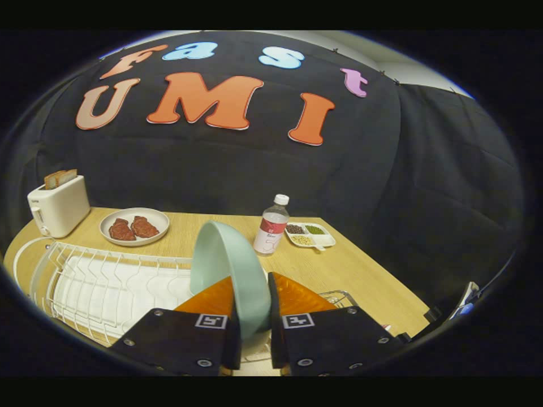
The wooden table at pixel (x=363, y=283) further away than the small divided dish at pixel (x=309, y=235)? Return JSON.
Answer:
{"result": false}
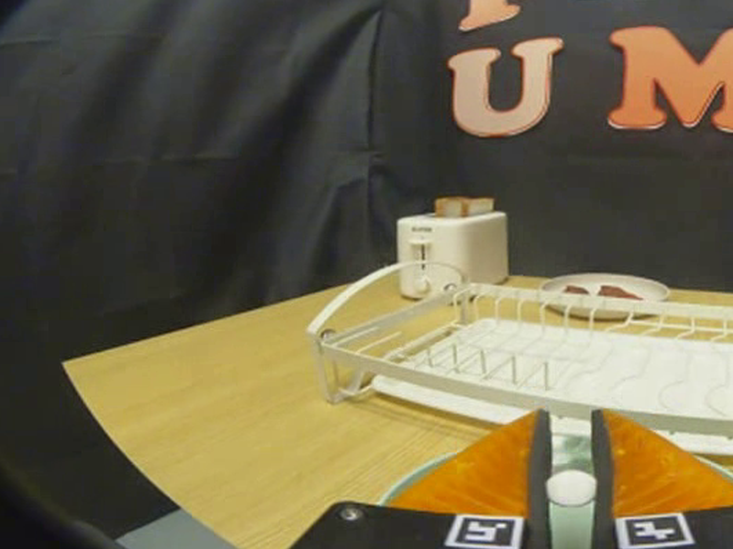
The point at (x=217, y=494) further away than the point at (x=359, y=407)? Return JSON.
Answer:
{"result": false}
